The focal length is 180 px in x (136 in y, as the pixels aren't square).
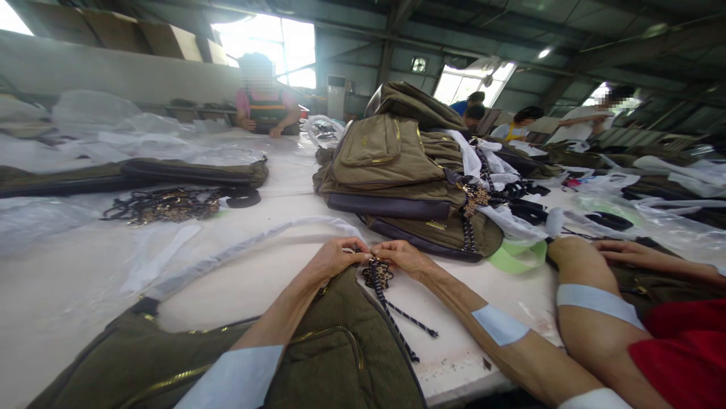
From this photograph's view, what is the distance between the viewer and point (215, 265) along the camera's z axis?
0.308 meters

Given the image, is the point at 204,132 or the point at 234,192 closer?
the point at 234,192

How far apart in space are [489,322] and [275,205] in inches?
21.81

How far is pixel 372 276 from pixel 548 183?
3.731 feet

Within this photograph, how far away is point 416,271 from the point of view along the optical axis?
0.945 feet

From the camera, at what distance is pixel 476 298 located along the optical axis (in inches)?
10.08

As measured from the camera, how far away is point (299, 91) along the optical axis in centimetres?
561.6

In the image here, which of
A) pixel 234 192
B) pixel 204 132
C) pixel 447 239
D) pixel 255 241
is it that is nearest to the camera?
pixel 255 241

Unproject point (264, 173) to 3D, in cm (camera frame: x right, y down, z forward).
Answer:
(-34.6, -13.3, 61.1)

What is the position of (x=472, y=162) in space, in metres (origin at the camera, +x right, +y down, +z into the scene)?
(0.239, -0.119, 0.391)

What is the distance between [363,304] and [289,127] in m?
1.500

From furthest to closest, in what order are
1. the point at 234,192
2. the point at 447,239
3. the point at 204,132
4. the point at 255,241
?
the point at 204,132, the point at 234,192, the point at 447,239, the point at 255,241

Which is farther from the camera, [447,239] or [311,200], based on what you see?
[311,200]

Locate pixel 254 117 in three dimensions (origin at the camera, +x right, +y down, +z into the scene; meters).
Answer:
(-0.874, -0.897, 1.410)

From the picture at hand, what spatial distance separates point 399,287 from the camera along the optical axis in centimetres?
31.7

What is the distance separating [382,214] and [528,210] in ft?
1.805

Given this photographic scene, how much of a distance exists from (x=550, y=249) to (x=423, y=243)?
11.69 inches

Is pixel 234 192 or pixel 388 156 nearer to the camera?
pixel 388 156

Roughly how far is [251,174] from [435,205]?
0.565 metres

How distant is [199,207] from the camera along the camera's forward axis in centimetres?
45.3

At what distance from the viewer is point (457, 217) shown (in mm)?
410

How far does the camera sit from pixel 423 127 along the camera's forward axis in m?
0.472

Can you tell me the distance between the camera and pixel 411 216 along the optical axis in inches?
14.45
